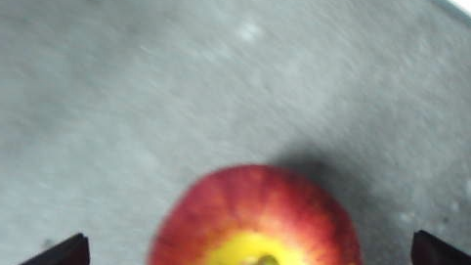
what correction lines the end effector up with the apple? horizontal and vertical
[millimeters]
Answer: right 1 millimeter / down 7 millimeters
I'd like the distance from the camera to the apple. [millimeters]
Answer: around 128 millimeters
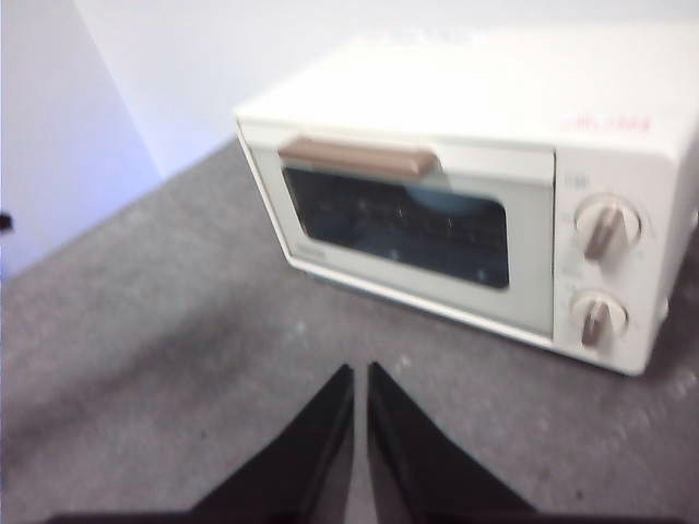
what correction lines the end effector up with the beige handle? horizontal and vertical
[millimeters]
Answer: right 18 millimeters / up 12 millimeters
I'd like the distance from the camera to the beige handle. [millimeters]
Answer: around 341 millimeters
